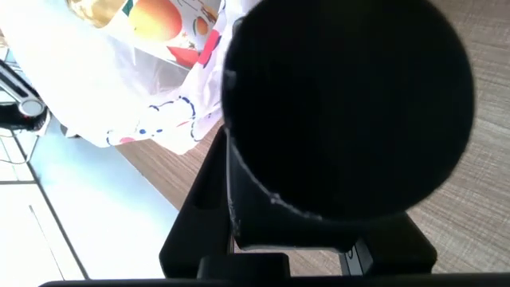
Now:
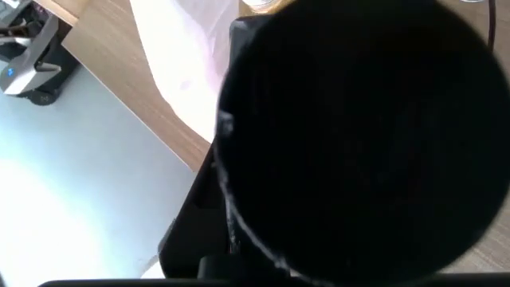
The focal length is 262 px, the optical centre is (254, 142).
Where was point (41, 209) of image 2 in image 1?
[109, 230]
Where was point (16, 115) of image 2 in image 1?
[81, 153]
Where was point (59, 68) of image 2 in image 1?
hidden
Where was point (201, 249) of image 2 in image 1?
on the gripper
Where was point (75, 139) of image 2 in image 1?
[124, 165]
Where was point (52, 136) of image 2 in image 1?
[107, 165]
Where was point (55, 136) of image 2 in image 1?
[110, 165]
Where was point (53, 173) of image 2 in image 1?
[113, 197]
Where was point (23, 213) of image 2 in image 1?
[98, 235]
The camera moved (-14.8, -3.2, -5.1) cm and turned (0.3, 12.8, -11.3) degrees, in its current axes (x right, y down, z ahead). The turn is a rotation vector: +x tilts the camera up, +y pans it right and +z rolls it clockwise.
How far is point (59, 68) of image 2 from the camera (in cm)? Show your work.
Match in image 1: hidden, so can't triangulate
Depth: about 140.7 cm
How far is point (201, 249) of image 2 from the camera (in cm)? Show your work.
Match in image 1: it moves with the camera, so can't triangulate
Depth: about 9.1 cm
